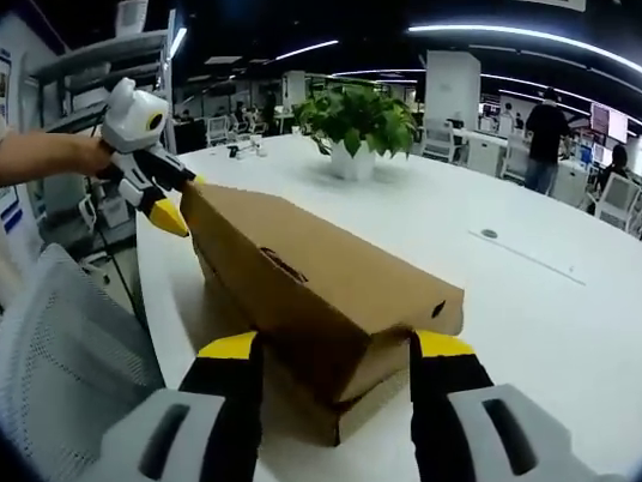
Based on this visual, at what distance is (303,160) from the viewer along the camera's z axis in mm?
1024

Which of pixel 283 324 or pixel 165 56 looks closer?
pixel 283 324

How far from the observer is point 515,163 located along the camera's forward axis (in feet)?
7.50

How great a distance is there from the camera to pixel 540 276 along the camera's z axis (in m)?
0.32

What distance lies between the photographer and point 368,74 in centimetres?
544.7

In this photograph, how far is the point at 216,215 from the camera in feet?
0.62

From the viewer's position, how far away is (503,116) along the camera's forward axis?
145.87 inches

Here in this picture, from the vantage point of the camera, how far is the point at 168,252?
1.382 ft

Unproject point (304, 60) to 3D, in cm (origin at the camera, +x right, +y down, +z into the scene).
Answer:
(-49.1, -473.1, 542.3)

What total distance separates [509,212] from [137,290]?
80.86 inches

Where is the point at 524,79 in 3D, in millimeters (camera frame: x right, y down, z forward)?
(4478, -3507, 3328)

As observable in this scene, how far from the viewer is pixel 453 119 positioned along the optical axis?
442.2 centimetres

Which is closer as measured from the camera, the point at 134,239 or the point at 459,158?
the point at 134,239

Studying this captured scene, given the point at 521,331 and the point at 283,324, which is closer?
the point at 283,324

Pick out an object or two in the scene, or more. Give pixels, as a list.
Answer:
- cardboard box (310, 283)

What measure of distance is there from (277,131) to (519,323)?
20.683 ft

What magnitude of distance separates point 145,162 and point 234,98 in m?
6.80

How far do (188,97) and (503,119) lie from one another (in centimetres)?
749.3
